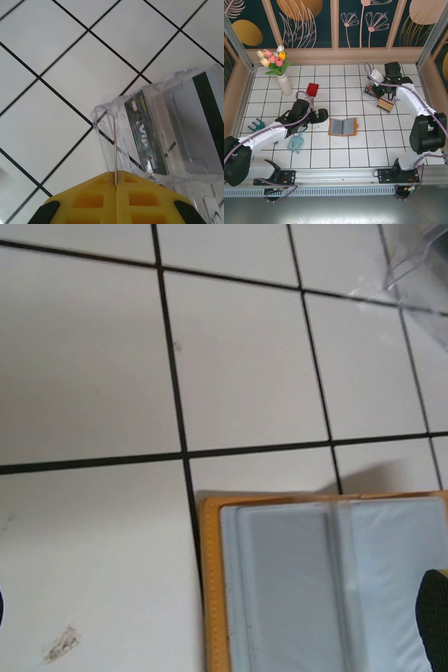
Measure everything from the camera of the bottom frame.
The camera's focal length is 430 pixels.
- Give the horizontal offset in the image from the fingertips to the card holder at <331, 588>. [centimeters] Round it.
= right 6
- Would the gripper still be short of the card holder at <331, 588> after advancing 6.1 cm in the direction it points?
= Yep
